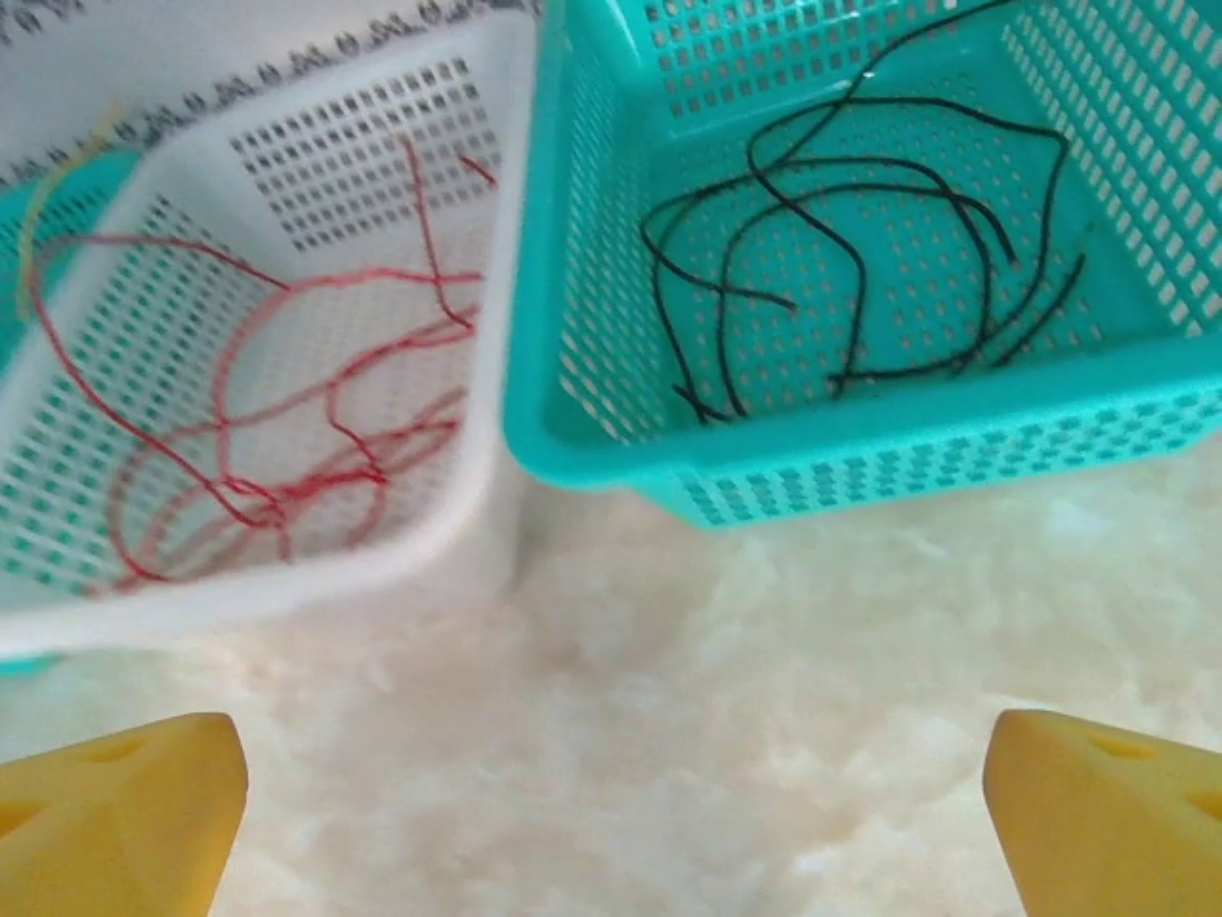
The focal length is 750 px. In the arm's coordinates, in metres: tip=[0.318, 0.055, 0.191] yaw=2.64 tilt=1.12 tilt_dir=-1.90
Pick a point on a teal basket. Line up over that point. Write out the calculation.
Teal basket: pixel (655, 94)
Where the gripper would land: (805, 909)
Gap right in the picture ≈ -0.019 m
Gap up in the picture ≈ 0.419 m
Picture right, in the arm's axes = (cos(yaw), sin(yaw)) = (cos(2.64), sin(2.64)) = (-0.877, 0.481)
Picture up, in the arm's axes = (-sin(yaw), cos(yaw)) = (-0.481, -0.877)
Move = gap right * picture right + gap up * picture up = -0.019 * (-0.877, 0.481) + 0.419 * (-0.481, -0.877) = (-0.185, -0.377) m
New position = tip + move = (0.318, 0.055) + (-0.185, -0.377) = (0.133, -0.322) m
Length of the move = sqrt((-0.185)^2 + (-0.377)^2) = 0.420 m
Lined up to begin with (within 0.02 m)? 0.420 >= 0.02, so no
